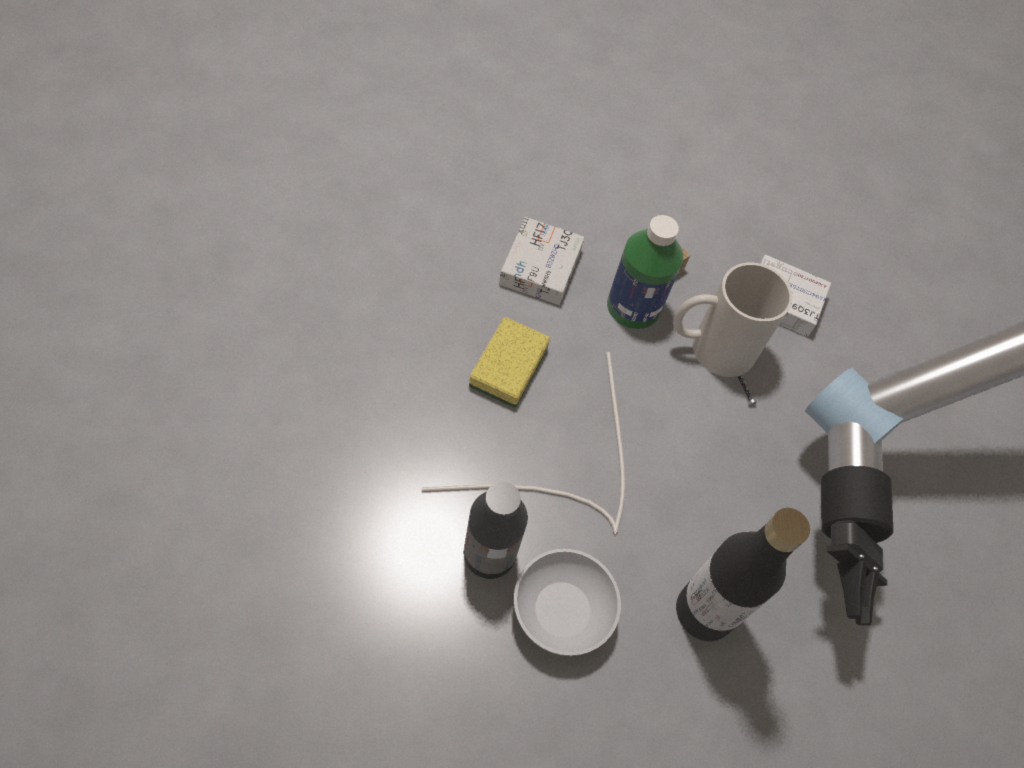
Q: Would you say the mug at (x=732, y=330) lies more than 20 in from where the camera is?
A: yep
Q: Okay, the point at (x=161, y=17) versus the box at (x=541, y=260): which one's closer to the camera?
A: Between the point at (x=161, y=17) and the box at (x=541, y=260), the one more in the foreground is the box at (x=541, y=260).
Q: Can you tell how far the bottle at (x=495, y=531) is from the camera?
A: The photo places the bottle at (x=495, y=531) at a depth of 32.0 in.
Q: Range to the point at (x=22, y=161)?
A: The point at (x=22, y=161) lies at roughly 43.2 in from the camera.
Q: What's the range from the camera to the point at (x=515, y=364)?
A: Along the camera's viewing axis, the point at (x=515, y=364) is 39.4 in out.
Q: i need the depth for the point at (x=665, y=306)
A: The estimated depth of the point at (x=665, y=306) from the camera is 42.9 in.
